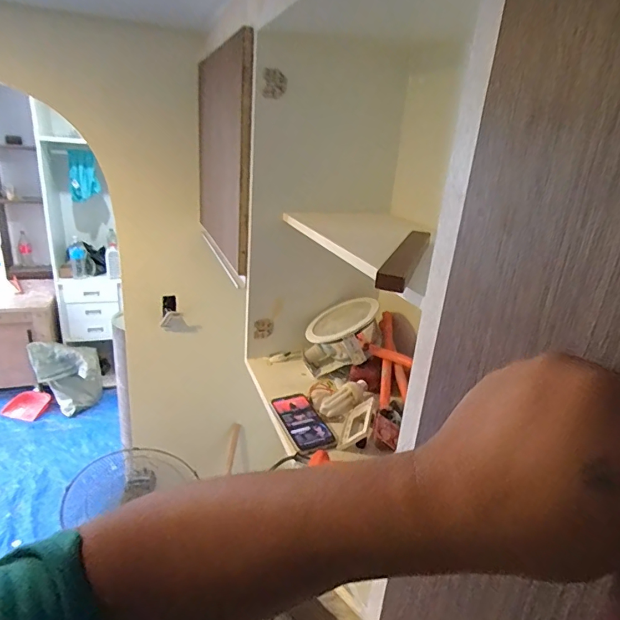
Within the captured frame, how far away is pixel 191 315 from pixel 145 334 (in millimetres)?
189

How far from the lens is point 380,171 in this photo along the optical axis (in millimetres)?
980

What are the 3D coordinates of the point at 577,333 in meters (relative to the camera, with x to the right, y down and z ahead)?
(0.138, 0.012, 0.226)

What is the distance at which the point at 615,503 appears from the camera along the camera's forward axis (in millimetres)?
146

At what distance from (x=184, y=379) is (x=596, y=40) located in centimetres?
179.0

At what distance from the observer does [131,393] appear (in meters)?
1.782

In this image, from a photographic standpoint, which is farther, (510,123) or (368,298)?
(368,298)

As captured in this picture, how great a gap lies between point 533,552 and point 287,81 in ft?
2.891

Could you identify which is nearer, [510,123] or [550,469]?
[550,469]

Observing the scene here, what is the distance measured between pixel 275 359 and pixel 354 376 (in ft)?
0.679

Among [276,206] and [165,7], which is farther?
[165,7]

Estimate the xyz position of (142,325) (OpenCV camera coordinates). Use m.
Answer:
(-0.637, 0.060, 1.671)

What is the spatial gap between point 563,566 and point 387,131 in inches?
36.71

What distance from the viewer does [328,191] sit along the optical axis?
3.176 ft

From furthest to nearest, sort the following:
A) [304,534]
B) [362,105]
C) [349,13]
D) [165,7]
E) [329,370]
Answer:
[165,7] → [329,370] → [362,105] → [349,13] → [304,534]

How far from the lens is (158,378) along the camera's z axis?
5.870 ft

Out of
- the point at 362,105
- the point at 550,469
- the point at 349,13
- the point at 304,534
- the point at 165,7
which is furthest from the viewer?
the point at 165,7

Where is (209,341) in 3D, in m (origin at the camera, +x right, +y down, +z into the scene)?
(-0.410, 0.128, 1.785)

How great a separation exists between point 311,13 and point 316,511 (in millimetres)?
851

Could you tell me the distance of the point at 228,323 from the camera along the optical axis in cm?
178.1

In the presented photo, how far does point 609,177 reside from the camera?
0.209m

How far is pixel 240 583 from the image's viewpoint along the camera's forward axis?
22.0cm

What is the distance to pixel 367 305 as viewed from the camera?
1003 mm
